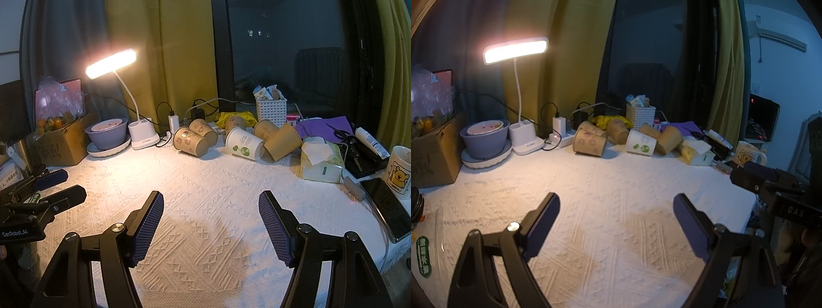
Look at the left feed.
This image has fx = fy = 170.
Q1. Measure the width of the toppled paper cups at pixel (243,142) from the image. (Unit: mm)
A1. 62 millimetres

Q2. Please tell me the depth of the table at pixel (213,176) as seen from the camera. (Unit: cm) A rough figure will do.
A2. 38 centimetres

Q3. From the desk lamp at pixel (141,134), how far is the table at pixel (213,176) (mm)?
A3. 335 millimetres

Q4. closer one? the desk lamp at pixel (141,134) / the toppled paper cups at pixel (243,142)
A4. the toppled paper cups

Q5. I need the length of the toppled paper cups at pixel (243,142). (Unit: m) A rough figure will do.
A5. 0.10 metres

